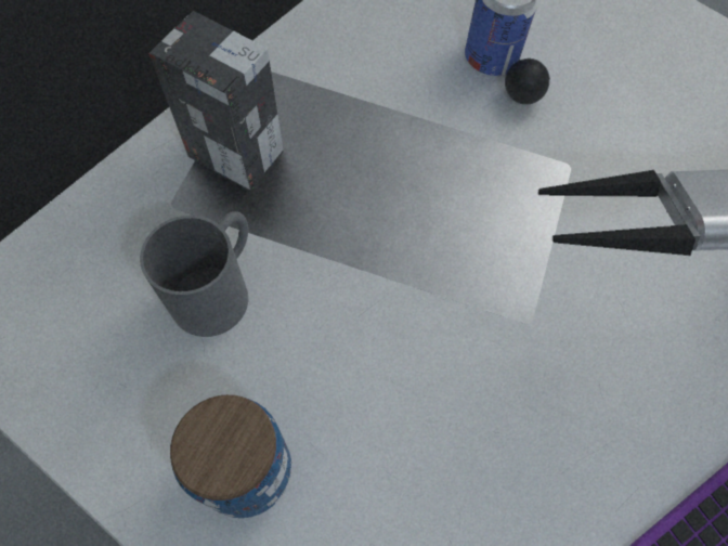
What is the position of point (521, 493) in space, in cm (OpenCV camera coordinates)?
(15.4, 21.6, 62.9)

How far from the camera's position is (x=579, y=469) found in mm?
639

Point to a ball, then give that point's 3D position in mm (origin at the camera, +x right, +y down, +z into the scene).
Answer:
(527, 81), at (201, -235, 789)

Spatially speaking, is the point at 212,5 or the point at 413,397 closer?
the point at 413,397

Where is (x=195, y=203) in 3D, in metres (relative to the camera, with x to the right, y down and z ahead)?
(-0.192, -0.080, 0.761)

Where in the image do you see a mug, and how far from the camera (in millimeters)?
[194, 265], 711 millimeters

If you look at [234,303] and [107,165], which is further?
[107,165]

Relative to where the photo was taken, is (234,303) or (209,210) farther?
(209,210)

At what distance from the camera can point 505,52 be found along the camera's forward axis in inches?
31.90

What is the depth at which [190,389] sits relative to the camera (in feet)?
2.193

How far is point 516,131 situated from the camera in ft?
2.680

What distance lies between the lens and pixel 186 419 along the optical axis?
0.525 m

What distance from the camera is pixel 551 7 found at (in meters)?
0.913

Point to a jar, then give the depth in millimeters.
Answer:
(231, 456), 513 millimeters

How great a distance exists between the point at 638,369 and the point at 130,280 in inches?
21.89

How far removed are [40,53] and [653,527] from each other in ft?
3.071

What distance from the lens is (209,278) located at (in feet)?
2.351

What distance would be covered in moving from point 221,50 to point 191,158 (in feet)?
0.596

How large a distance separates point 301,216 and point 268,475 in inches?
12.79

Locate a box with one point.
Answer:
[220, 98]

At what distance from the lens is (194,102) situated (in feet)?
2.181
